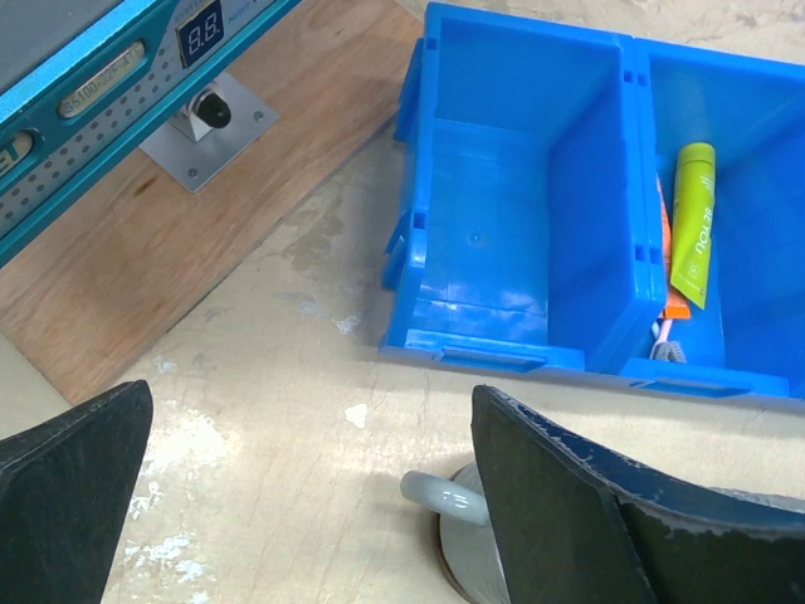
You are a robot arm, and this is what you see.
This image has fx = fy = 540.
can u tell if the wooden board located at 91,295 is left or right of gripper left
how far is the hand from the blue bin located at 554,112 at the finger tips 40 centimetres
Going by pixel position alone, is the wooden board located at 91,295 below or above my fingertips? above
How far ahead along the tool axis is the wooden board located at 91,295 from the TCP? 19 centimetres
